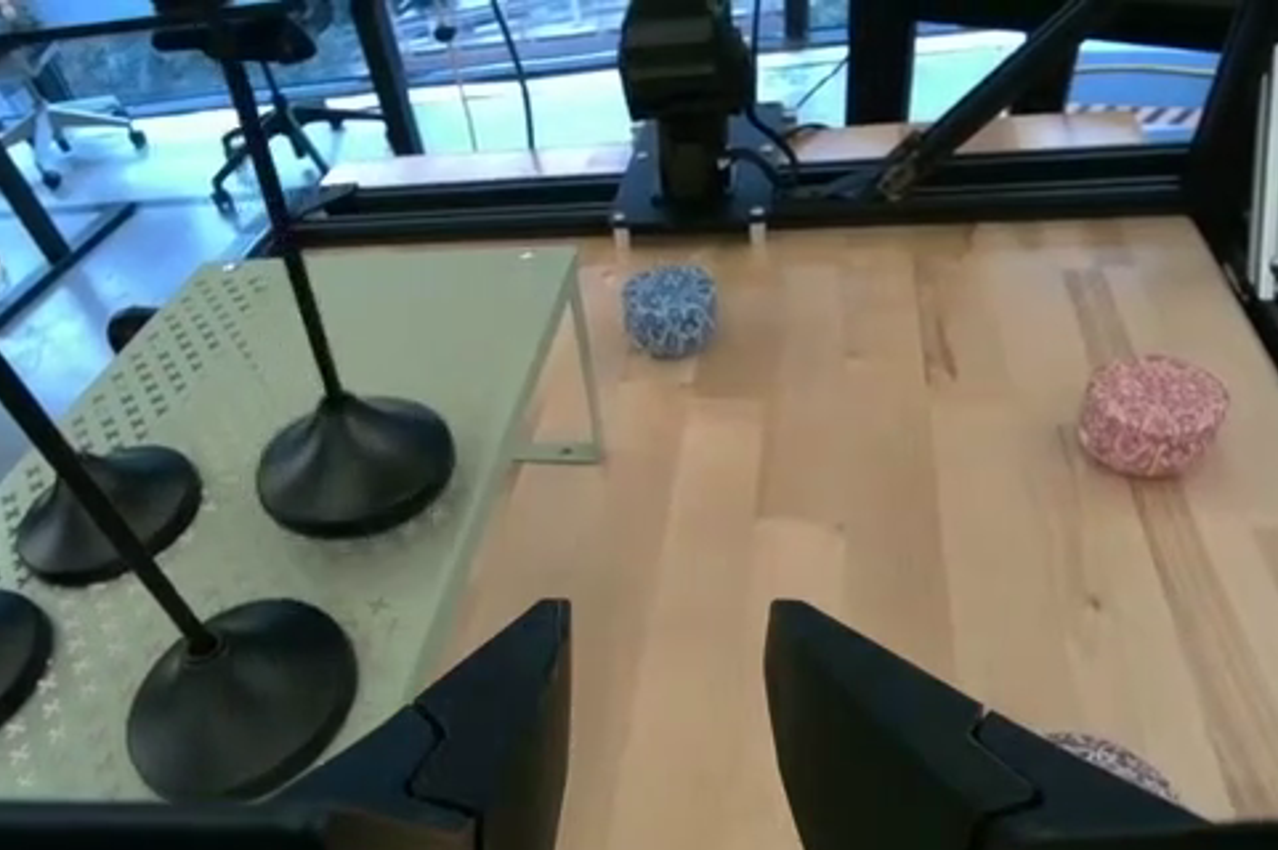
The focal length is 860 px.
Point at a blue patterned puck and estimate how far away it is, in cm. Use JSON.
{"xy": [670, 293], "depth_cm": 56.8}
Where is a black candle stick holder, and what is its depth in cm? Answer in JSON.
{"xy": [245, 694], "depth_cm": 24.3}
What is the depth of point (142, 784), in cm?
24.9
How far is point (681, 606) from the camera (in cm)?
43.6
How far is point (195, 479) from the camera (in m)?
0.33
